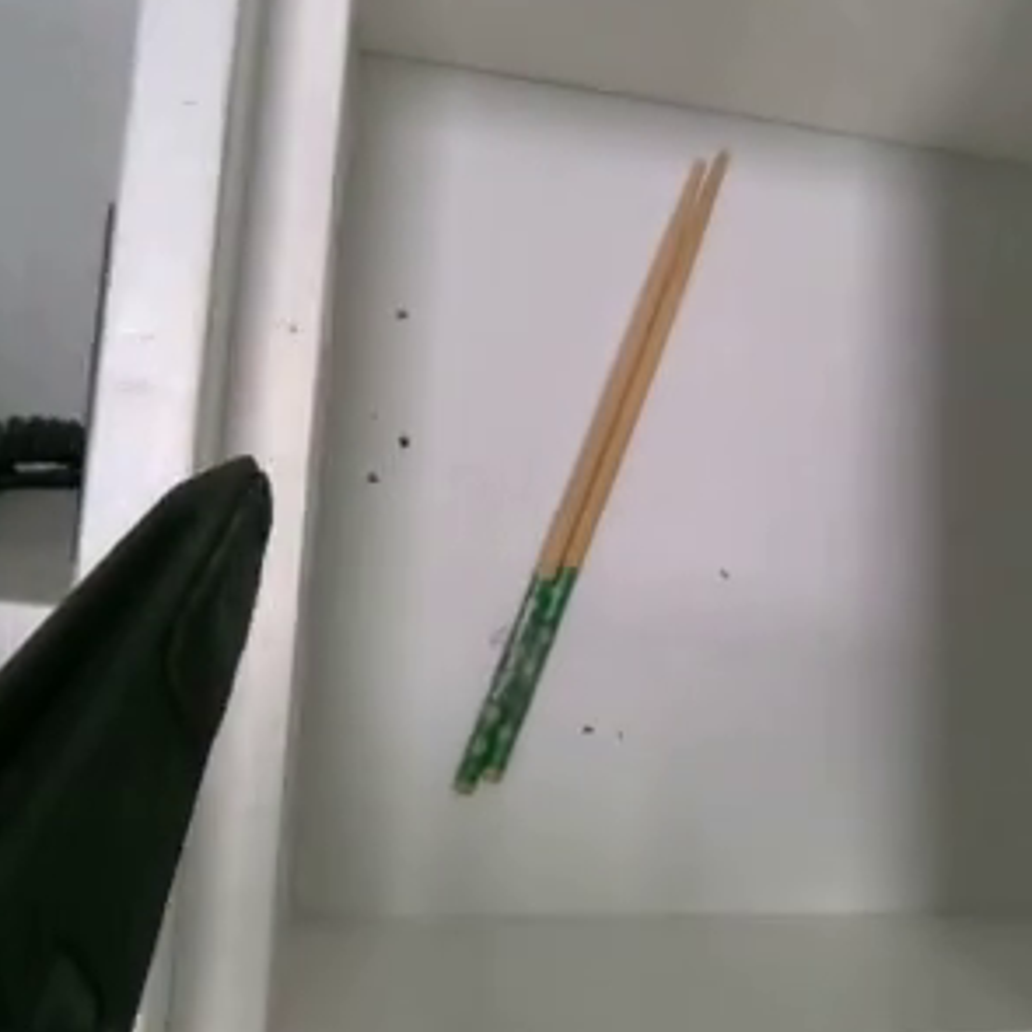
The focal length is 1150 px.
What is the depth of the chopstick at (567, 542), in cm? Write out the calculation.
Physical size ≈ 23.7 cm
Edges: (474, 790), (712, 162)
Size in pixels = √((712 - 474)² + (790 - 162)²) = 672 px
Depth = focal length · physical size / size in pixels = 1150 · 23.7 / 672 = 40.6 cm
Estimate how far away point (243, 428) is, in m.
0.23
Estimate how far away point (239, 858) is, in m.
0.22
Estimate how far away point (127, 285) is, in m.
0.20
